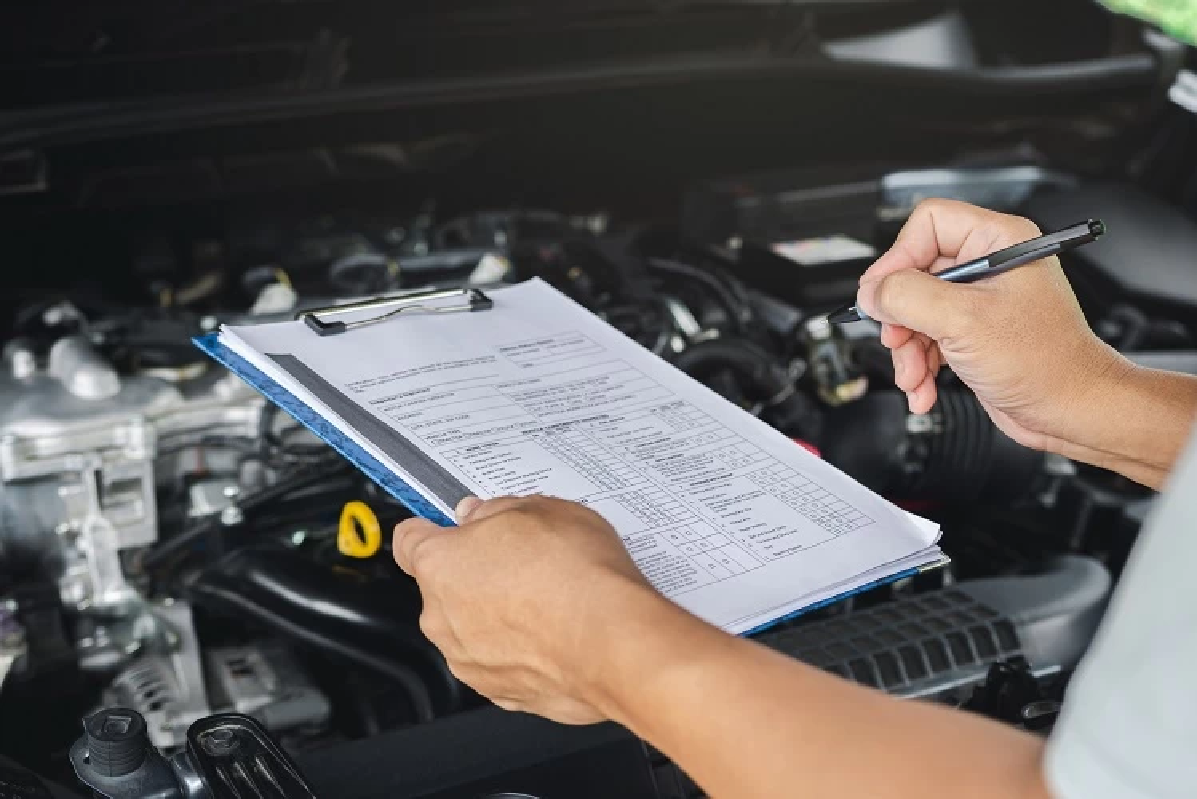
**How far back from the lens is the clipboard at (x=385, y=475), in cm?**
That's 81.6 centimeters.

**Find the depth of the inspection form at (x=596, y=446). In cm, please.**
I'd estimate 88.1 centimeters.

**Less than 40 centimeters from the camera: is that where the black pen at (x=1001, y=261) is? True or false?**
False

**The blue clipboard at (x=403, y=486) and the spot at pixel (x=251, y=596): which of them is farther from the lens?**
That would be the spot at pixel (x=251, y=596).

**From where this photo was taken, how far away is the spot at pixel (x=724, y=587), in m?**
Somewhere near 0.792 meters.

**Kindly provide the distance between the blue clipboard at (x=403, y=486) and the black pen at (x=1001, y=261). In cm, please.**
Around 29.2 centimeters.

